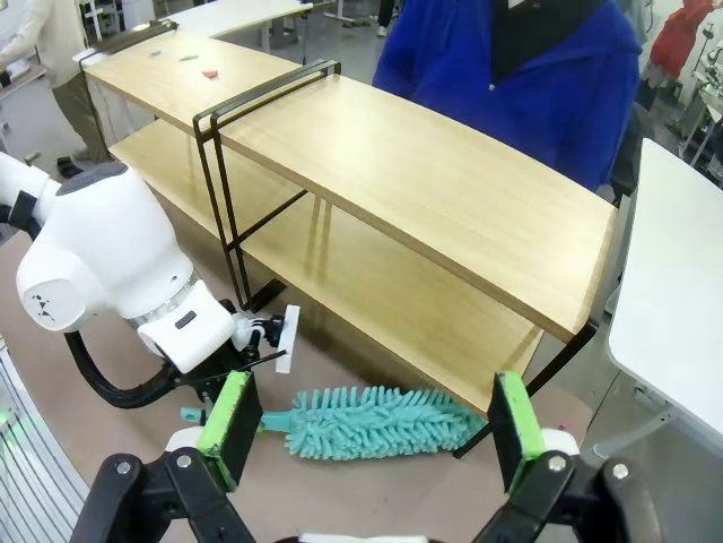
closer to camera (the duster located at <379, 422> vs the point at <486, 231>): The point at <486, 231>
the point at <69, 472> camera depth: 45.3 cm
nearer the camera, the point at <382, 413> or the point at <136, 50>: The point at <382, 413>
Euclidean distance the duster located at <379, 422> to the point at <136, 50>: 72.0 cm
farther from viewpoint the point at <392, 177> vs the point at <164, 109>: The point at <164, 109>
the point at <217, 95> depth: 45.2 cm
